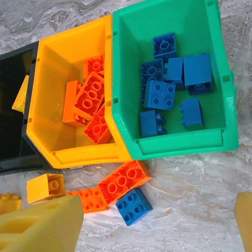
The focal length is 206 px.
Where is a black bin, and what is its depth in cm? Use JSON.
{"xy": [9, 105], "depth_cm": 34.9}
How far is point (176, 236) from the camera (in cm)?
23.7
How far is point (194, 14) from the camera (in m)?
0.250
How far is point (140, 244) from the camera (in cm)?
24.8
